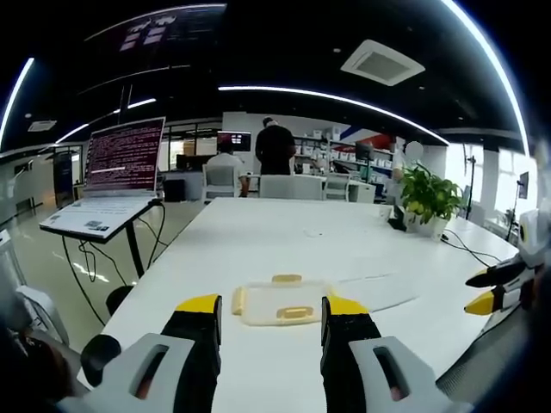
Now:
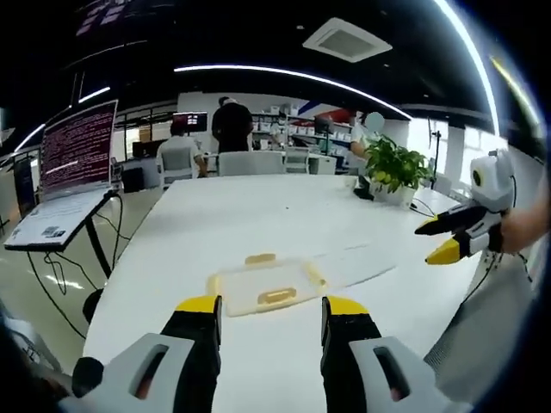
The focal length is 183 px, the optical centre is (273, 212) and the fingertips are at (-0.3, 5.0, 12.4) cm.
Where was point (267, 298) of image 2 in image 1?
[285, 313]
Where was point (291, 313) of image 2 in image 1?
[307, 330]
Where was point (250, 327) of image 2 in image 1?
[267, 338]
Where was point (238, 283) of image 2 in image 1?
[261, 297]
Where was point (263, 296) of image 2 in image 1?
[282, 311]
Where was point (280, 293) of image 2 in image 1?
[297, 310]
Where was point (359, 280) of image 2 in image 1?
[379, 308]
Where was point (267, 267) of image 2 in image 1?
[291, 286]
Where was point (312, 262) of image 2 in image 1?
[334, 286]
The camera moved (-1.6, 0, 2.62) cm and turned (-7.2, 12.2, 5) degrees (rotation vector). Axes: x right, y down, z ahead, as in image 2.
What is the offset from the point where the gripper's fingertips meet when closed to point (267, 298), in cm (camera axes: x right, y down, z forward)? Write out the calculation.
Match in image 1: (285, 313)
Lens distortion: too large to triangulate
Estimated depth: about 24.5 cm
Right of the camera: about -0.8 cm
Down from the camera: about 12.4 cm
From the fingertips = (right, down, depth) - fingertips = (-0.8, 12.4, 24.5) - (-0.3, 5.0, 12.4) = (-0.5, 7.4, 12.1) cm
If I closed now, would that point be between the fingertips? no
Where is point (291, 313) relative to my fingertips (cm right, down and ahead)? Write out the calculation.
Match in image 1: (307, 330)
Lens distortion: too large to triangulate
Estimated depth: about 24.8 cm
Right of the camera: about 2.8 cm
Down from the camera: about 15.4 cm
From the fingertips = (right, down, depth) - fingertips = (2.8, 15.4, 24.8) - (-0.3, 5.0, 12.4) = (3.1, 10.4, 12.4) cm
If I closed now, would that point be between the fingertips? no
